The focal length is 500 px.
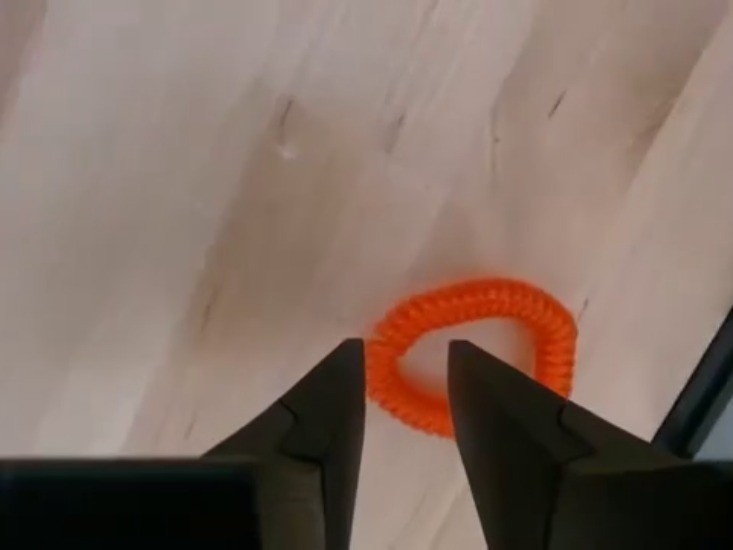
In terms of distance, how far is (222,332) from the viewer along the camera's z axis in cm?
11.5

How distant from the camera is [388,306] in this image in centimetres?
12.3

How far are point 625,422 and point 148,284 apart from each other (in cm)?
13.9

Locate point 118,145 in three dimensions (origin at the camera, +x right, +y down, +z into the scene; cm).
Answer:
(-5.1, -2.6, 10.1)

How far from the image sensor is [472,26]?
0.363ft

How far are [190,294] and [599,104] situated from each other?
108 millimetres

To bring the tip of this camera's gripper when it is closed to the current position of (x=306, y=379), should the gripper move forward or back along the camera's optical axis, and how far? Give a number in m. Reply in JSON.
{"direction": "back", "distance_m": 0.026}

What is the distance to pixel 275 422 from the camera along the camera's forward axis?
68 millimetres

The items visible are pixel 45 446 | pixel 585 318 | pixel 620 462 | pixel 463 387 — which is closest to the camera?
pixel 620 462

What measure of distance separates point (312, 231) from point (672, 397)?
4.81 inches

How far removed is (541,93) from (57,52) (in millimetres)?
104

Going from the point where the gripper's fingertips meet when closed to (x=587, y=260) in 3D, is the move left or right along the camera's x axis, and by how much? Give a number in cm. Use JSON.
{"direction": "right", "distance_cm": 4.9}

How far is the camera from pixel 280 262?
114mm

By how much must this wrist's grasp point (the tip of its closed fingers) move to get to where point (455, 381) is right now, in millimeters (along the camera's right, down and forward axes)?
(8, 1, -13)

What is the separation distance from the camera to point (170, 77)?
10.0 cm

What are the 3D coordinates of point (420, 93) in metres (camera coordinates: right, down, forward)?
(0.012, -0.041, 0.112)

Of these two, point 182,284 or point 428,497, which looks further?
point 428,497

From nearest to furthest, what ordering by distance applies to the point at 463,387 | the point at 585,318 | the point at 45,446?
the point at 463,387 < the point at 45,446 < the point at 585,318

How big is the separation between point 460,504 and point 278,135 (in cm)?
11.4

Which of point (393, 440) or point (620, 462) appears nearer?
point (620, 462)

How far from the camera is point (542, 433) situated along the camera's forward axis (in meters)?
0.07

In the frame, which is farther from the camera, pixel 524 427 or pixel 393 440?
pixel 393 440

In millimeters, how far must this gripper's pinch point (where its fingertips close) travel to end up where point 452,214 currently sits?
38

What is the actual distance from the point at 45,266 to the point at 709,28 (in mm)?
166

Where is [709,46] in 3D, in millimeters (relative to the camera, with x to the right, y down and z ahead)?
(87, -58, 124)

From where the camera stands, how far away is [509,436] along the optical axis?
7.2cm

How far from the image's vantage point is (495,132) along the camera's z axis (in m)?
0.12
